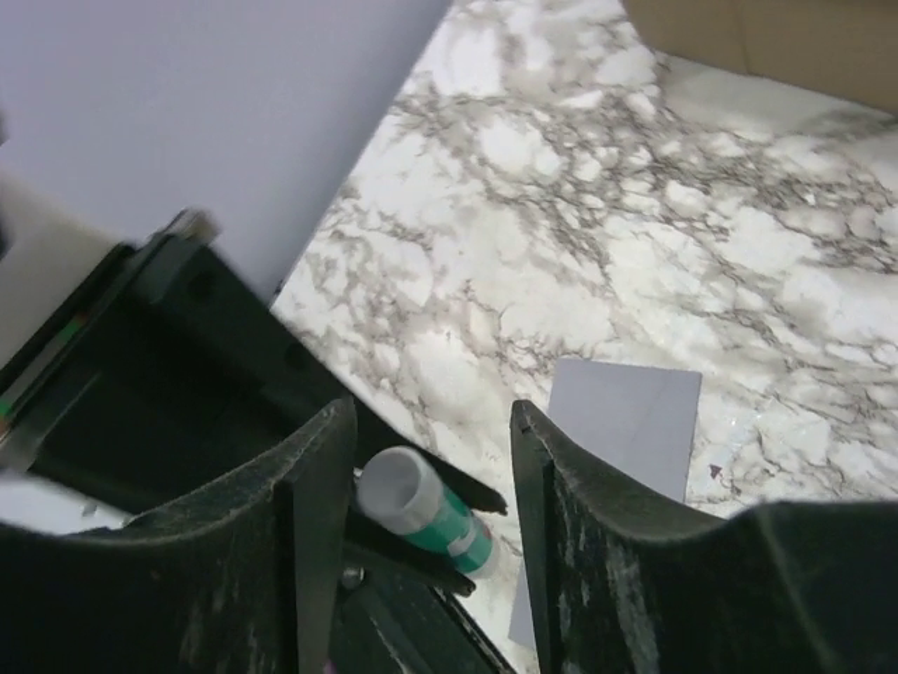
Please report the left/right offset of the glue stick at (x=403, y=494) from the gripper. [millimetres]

7mm left

